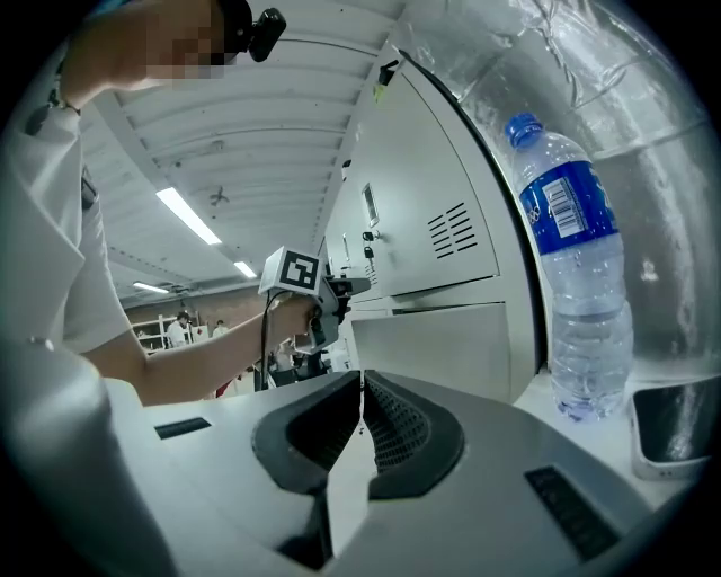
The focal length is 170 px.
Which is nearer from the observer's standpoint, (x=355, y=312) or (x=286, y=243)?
(x=355, y=312)

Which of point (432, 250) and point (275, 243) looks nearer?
point (432, 250)

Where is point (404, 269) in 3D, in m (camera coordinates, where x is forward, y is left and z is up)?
(0.315, -0.082, 0.033)

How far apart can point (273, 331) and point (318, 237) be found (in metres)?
3.184

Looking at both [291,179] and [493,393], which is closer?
[493,393]

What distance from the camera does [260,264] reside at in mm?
3916

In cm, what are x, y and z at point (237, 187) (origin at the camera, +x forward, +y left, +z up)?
(148.9, 138.5, 111.3)

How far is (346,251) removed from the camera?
0.658 meters

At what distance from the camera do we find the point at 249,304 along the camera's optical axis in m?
4.300

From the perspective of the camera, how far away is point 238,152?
3.574 ft

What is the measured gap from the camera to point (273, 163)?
136.6cm

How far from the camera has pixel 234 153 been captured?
1.084 meters

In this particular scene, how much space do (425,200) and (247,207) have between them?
8.075 ft

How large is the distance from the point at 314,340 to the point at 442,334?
0.617 feet

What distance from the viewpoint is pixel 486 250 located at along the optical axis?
0.171m

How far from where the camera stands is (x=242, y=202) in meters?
1.744

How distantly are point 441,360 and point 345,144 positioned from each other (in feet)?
5.946
